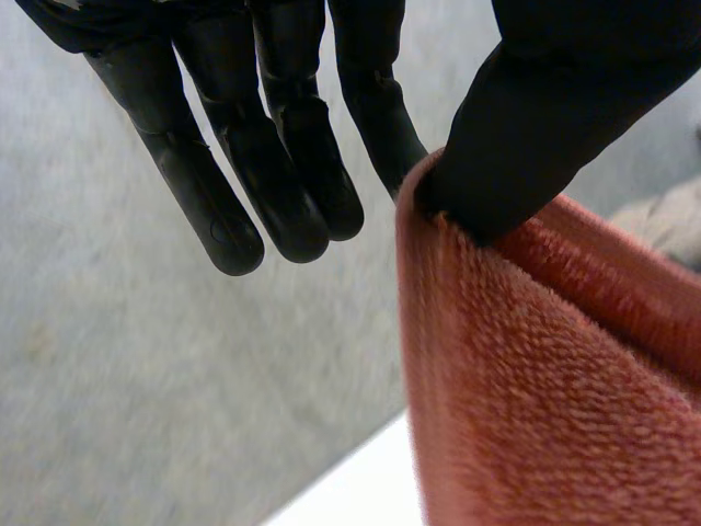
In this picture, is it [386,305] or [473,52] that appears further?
[473,52]

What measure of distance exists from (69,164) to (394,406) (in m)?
0.679

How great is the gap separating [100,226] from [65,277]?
0.090 meters

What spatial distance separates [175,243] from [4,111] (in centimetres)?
30.4

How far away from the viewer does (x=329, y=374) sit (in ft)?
2.510

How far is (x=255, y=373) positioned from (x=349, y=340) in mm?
180

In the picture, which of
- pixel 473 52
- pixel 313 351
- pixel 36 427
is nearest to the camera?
pixel 36 427

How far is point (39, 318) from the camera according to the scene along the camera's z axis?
0.602 m

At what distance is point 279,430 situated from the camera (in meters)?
0.713

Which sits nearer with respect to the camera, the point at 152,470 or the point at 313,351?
the point at 152,470

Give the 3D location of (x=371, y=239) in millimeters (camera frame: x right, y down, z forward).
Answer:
(40, -54, 847)

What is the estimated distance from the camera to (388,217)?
34.35 inches

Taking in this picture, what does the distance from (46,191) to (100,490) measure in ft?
1.440

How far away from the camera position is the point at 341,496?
62.9 cm

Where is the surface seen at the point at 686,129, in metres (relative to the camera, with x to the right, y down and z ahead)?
(1.107, -0.453, 1.410)

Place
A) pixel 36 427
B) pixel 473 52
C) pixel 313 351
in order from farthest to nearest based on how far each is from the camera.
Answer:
pixel 473 52
pixel 313 351
pixel 36 427

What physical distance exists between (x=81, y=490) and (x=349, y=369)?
0.435 metres

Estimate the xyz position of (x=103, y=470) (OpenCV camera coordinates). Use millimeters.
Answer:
(-351, 289, 603)

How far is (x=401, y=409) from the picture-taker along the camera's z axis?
0.812 meters

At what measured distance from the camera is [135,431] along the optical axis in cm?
62.7

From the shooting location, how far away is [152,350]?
655 mm

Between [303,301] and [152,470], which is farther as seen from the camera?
[303,301]

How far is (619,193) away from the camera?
1.205 m
